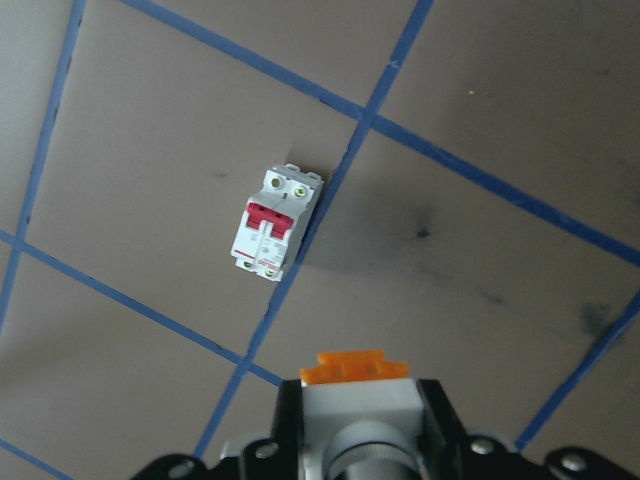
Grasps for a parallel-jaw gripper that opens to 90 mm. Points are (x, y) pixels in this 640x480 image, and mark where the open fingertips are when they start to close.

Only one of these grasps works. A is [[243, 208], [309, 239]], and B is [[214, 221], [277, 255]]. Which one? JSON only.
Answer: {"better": "A", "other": "finger_hits_object"}

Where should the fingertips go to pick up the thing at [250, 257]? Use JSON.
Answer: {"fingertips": [[241, 205], [314, 235]]}

